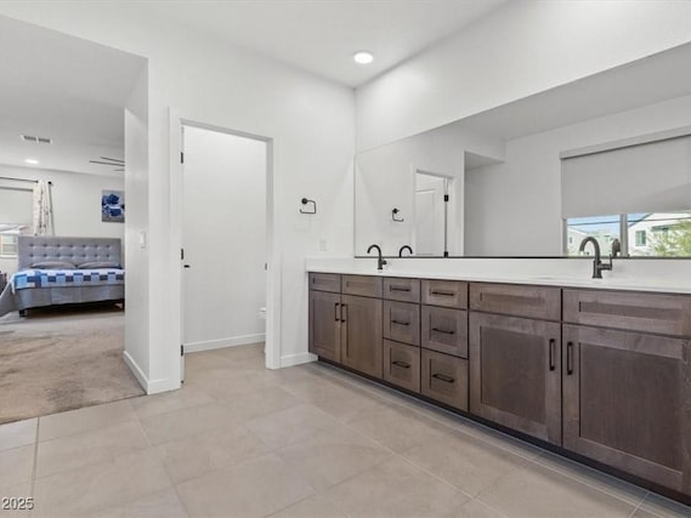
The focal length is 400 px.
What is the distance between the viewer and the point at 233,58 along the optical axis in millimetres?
3209

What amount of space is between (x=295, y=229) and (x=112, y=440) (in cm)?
205

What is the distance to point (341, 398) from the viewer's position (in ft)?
8.88

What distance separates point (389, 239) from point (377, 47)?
1585 millimetres

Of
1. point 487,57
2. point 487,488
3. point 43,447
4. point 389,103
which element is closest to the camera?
point 487,488

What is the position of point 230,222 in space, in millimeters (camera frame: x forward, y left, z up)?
(4269, 1234, 390)

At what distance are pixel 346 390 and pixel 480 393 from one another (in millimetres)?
1057

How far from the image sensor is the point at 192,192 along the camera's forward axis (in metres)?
4.03

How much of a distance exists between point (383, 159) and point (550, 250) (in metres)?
1.77

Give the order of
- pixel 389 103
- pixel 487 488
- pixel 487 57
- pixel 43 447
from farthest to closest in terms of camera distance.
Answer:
pixel 389 103 > pixel 487 57 > pixel 43 447 > pixel 487 488

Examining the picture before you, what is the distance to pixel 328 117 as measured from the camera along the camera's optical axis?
3791mm

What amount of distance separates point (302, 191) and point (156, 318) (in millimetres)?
1609

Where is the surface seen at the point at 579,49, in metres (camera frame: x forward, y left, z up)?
(2.24, -1.34, 1.20)

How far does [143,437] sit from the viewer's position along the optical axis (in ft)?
7.05

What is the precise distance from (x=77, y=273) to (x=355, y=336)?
5577 mm

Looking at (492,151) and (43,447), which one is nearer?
(43,447)

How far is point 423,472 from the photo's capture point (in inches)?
69.8

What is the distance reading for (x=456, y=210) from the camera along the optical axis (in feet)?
9.76

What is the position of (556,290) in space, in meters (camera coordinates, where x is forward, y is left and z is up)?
(1.83, -0.99, -0.15)

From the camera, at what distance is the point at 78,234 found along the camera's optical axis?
7832 millimetres

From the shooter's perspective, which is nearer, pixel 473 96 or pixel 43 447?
pixel 43 447

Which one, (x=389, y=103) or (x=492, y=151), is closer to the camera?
(x=492, y=151)

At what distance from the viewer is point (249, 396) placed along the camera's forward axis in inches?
109
